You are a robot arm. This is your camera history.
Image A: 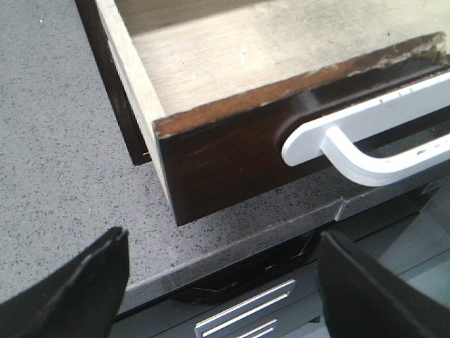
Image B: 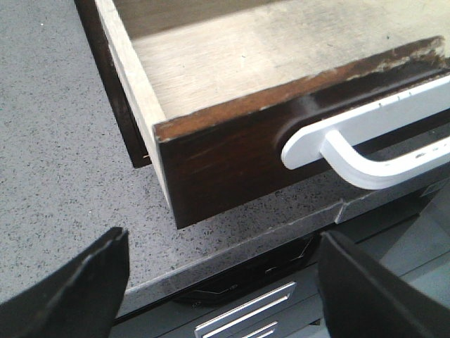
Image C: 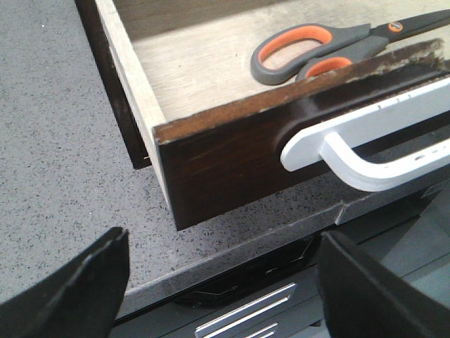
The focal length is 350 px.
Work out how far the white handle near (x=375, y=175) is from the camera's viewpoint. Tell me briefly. It's roughly 148mm from the lens.
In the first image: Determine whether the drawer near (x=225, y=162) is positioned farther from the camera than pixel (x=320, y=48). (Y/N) N
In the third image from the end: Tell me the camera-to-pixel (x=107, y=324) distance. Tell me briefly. It's roughly 94mm from the lens.
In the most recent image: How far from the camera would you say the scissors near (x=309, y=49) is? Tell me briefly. Maybe 277mm.
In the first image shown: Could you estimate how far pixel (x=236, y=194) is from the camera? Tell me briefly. Estimated at 184mm.
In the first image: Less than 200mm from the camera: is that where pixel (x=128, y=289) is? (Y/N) N
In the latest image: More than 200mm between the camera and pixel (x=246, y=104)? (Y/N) N
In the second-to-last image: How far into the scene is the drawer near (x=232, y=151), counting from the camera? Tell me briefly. That's 151mm.
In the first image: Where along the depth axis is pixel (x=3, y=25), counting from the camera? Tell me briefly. I'd estimate 497mm.
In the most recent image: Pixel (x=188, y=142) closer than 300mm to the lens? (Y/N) Y
